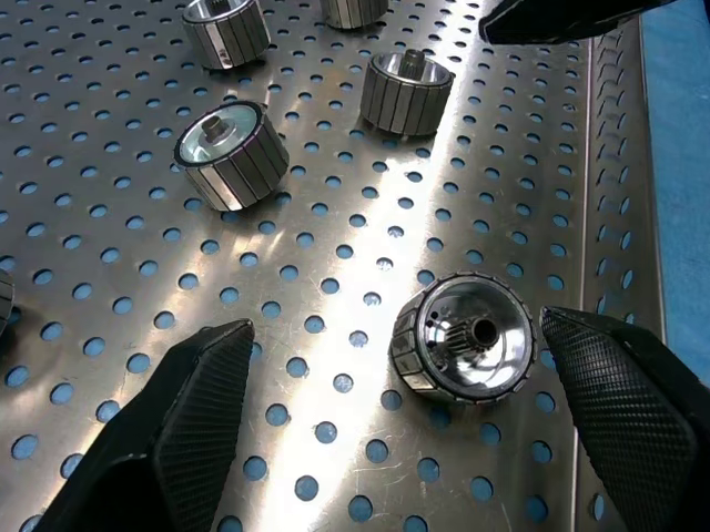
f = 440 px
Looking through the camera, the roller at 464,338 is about 10.5 cm away.
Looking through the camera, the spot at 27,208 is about 14.7 cm away.
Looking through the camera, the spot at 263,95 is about 19.1 cm away.
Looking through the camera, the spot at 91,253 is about 14.0 cm away.
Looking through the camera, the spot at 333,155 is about 17.2 cm away.
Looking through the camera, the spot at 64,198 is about 15.3 cm away.
